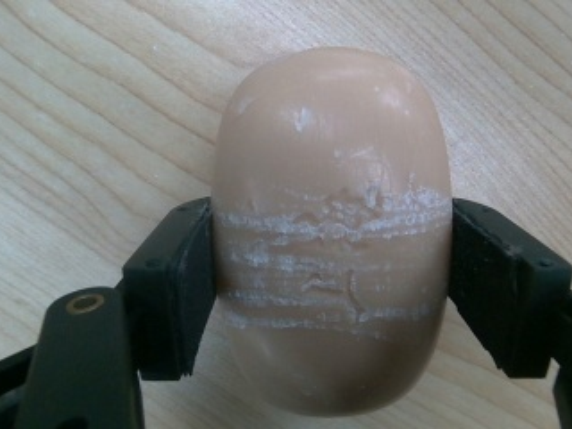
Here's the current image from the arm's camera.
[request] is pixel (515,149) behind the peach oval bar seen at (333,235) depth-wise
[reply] yep
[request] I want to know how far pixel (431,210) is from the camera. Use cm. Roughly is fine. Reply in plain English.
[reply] 7 cm.
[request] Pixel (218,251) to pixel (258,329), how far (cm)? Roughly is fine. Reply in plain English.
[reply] ~2 cm
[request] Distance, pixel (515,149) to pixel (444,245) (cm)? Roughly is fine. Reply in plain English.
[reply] 6 cm
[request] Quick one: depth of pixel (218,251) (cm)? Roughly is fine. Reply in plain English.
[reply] Close to 8 cm.
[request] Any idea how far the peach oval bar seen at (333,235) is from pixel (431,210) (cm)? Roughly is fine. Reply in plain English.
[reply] About 2 cm, straight-line.
